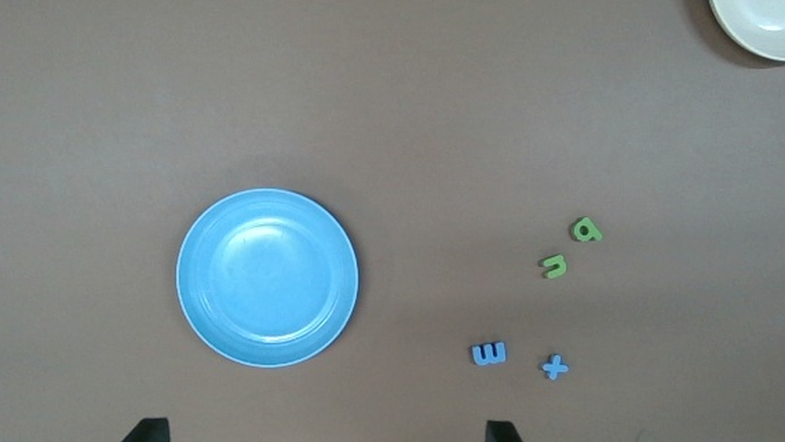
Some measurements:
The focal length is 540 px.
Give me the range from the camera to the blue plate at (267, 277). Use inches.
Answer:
23.8 inches
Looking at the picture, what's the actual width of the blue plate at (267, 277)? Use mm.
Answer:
200 millimetres
